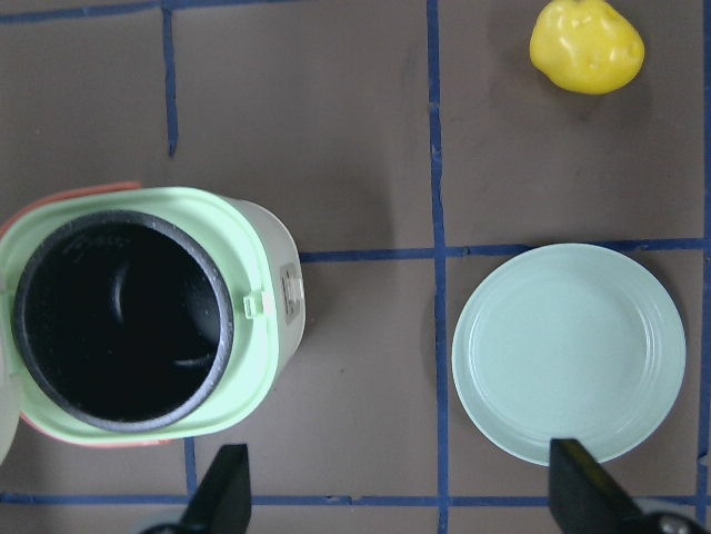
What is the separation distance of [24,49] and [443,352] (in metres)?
0.492

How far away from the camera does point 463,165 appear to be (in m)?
0.469

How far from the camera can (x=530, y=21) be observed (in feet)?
1.492

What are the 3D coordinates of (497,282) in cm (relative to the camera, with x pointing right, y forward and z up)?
(12.1, 46.0, -1.6)

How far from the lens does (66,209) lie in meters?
0.329

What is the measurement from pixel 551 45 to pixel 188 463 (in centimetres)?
50.7

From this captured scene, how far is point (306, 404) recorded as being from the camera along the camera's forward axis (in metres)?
0.497

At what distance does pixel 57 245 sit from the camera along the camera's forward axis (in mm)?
319

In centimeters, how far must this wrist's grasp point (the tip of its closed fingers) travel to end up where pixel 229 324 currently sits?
17.6

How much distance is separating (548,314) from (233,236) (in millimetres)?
297

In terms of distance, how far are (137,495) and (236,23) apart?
0.469 metres

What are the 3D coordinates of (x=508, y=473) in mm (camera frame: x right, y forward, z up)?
(139, 489, -200)

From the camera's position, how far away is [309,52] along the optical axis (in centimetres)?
47.0

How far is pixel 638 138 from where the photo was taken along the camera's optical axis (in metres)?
0.456

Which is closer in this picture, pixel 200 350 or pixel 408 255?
pixel 200 350

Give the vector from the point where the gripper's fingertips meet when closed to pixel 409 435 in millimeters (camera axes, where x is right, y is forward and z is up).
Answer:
(35, 333, -105)

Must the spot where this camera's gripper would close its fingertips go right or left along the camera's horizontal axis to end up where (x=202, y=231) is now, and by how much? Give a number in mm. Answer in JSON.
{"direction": "left", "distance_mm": 108}

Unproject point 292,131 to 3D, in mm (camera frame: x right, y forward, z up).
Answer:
(-64, 476, 122)

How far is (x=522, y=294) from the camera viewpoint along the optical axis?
0.466 metres

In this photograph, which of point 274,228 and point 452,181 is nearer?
point 274,228

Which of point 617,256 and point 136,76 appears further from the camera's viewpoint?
point 136,76

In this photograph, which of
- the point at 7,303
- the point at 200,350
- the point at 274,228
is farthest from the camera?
the point at 200,350

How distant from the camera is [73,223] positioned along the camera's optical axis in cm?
31.4

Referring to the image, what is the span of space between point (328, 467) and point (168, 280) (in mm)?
235

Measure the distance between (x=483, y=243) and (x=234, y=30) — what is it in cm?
30.2

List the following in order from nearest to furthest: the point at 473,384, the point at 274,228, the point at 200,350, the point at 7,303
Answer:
1. the point at 7,303
2. the point at 274,228
3. the point at 200,350
4. the point at 473,384

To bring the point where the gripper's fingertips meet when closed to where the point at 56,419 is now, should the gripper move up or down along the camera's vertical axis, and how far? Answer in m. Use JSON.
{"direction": "down", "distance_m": 0.041}
